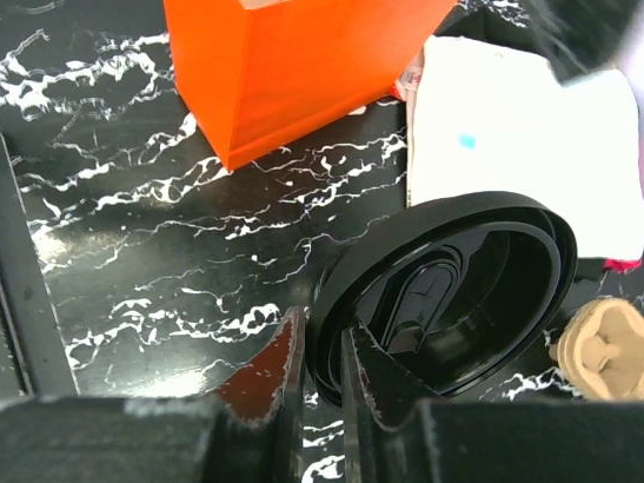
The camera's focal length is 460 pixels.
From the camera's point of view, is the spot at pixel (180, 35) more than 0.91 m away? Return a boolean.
False

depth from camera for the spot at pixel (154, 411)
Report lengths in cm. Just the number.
3.6

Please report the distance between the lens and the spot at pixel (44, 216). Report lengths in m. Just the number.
0.448

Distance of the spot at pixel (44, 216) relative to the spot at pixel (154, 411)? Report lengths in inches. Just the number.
19.1

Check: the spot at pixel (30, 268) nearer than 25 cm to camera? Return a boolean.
False

